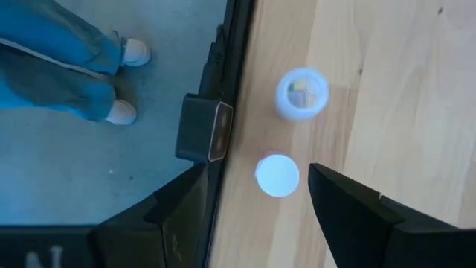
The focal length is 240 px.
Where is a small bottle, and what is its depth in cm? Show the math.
Pixel: (303, 86)
Edge pixels: (276, 94), (328, 94)
Size in pixels = 328 − 276 = 52 px
True size ≈ 3.1 cm
Depth = focal length × true size ÷ size in pixels = 240 × 3.1 ÷ 52 = 14.3 cm
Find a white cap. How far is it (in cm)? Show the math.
Pixel: (277, 173)
Edge pixels: (255, 175), (298, 175)
Size in pixels = 298 − 255 = 43 px
True size ≈ 2.6 cm
Depth = focal length × true size ÷ size in pixels = 240 × 2.6 ÷ 43 = 14.5 cm
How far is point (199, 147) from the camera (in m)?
0.158
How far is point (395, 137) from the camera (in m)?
0.194
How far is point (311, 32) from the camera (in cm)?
20.1
